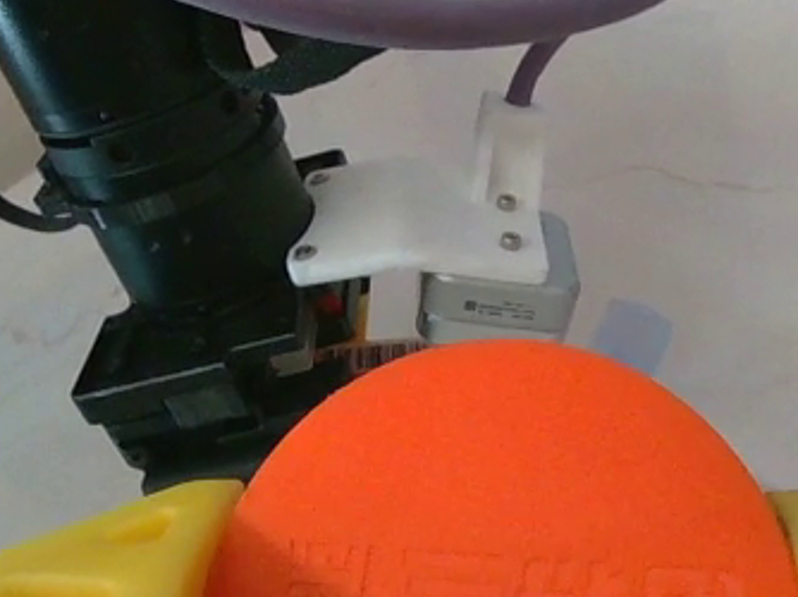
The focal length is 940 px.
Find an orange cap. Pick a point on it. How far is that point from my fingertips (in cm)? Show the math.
Where the fingertips would meet: pixel (508, 541), depth ≈ 9.4 cm
Orange cap: pixel (507, 564), depth ≈ 7.4 cm
Forward = object depth - fingertip depth = 7.4 - 9.4 = -2.0 cm
Right of the fingertips ≈ 0.0 cm
Down from the fingertips ≈ -0.5 cm
Straight-line distance = sqrt(forward^2 + right^2 + down^2) = sqrt((-2.0)^2 + 0.0^2 + (-0.5)^2) = 2.1 cm
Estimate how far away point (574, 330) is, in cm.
40.3
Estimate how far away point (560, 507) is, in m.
0.08
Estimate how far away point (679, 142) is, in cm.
48.0
